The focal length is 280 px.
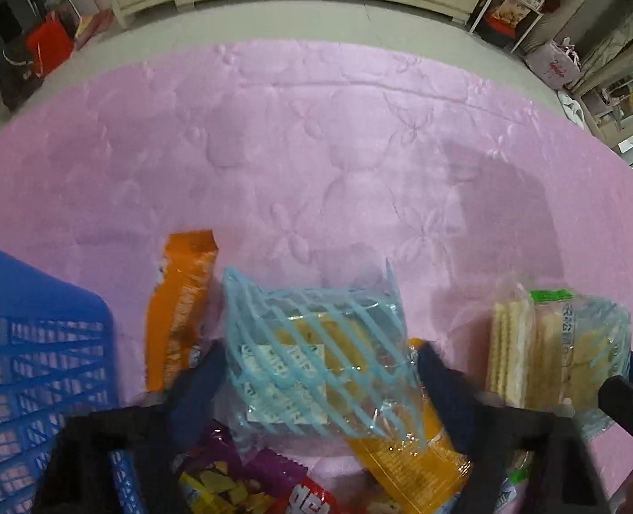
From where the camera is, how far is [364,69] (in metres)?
0.16

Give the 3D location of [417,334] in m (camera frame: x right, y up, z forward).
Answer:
(0.048, -0.036, 0.120)

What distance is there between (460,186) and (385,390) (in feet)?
0.38

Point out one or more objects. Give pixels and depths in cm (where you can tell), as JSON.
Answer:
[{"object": "purple packet", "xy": [221, 483]}, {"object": "blue basket", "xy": [26, 370]}, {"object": "pink quilted bed cover", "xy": [315, 153], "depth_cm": 13.8}, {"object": "orange packet", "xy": [180, 307]}, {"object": "yellow-orange packet", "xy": [406, 451], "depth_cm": 10.2}]

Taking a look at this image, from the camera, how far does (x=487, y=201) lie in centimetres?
14.0

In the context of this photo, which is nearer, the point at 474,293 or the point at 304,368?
the point at 304,368

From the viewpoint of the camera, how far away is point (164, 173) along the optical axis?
131 mm

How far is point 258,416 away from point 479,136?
208mm

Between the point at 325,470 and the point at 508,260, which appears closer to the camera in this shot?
the point at 325,470

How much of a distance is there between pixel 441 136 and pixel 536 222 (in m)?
0.09

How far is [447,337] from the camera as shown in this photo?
0.12 meters

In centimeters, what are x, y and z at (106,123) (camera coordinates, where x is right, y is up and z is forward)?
(-14.9, 9.7, 13.8)

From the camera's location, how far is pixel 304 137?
0.14 meters

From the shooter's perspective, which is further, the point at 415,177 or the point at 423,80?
the point at 423,80

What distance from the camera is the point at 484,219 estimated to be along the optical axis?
137 millimetres

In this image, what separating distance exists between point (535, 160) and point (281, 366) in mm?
224

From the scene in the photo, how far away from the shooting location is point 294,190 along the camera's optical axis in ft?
0.43

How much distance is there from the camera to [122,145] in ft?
0.44
